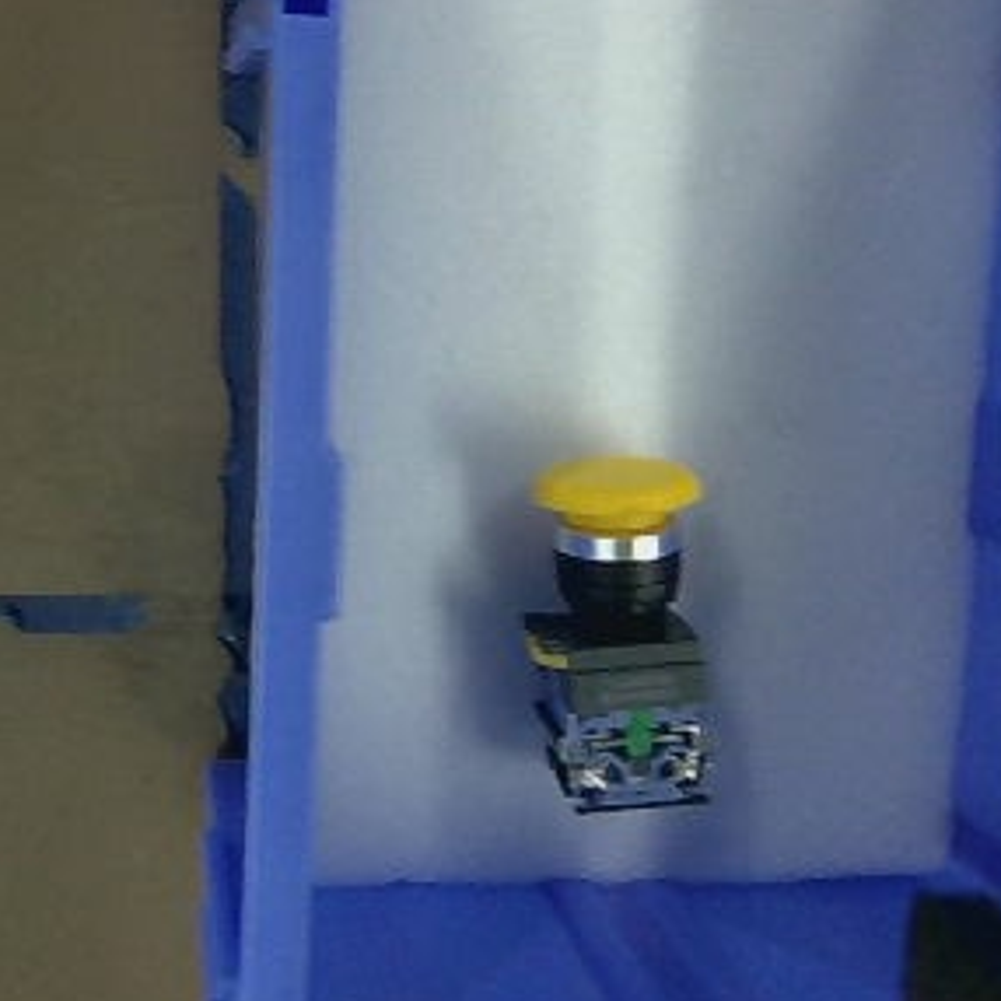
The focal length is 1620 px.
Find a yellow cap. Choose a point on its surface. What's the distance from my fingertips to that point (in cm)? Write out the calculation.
Where the fingertips would meet: at (403, 947), depth ≈ 16.0 cm
Yellow cap: at (603, 491), depth ≈ 36.5 cm
Ahead = object depth − fingertip depth = 36.5 − 16.0 = 20.5 cm
Right of the fingertips ≈ 5.9 cm
Down from the fingertips ≈ -2.6 cm
Total distance = √(ahead² + right² + down²) = √(20.5² + 5.9² + (-2.6)²) = 21.5 cm
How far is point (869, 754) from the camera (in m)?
0.41
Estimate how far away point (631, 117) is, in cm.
38.7
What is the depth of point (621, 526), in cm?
36.6
